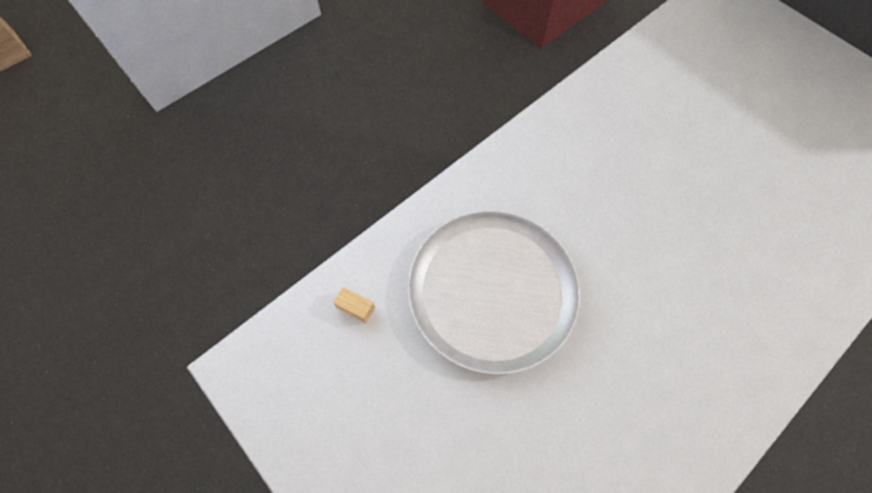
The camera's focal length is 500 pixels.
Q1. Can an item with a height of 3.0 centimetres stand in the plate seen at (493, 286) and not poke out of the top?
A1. No.

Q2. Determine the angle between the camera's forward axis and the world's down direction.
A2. 24 degrees.

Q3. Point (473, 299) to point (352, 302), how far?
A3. 14.6 centimetres.

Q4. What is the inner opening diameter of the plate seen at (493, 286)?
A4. 20.3 centimetres.

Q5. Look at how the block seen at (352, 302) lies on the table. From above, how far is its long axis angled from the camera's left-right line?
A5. 27 degrees.

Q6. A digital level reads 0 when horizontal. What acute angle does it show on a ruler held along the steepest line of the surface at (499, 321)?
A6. 0 degrees.

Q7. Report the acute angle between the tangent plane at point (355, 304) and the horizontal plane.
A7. 0 degrees.

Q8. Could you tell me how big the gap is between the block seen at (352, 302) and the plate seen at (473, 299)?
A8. 4.2 centimetres.

